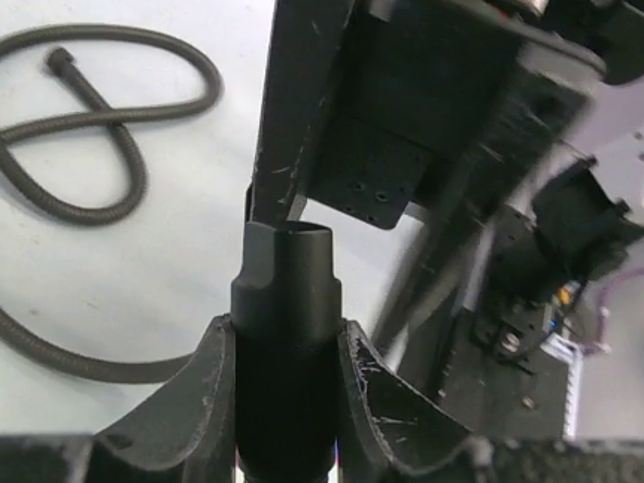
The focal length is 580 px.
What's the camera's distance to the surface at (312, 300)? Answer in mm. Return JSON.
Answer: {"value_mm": 125}
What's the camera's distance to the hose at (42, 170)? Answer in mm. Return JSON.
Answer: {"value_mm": 441}
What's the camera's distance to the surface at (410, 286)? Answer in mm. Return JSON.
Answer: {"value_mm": 185}
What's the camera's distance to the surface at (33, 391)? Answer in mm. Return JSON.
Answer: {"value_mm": 346}
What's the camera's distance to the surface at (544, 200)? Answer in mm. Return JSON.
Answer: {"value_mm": 504}
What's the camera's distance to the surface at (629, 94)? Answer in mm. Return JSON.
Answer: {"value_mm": 730}
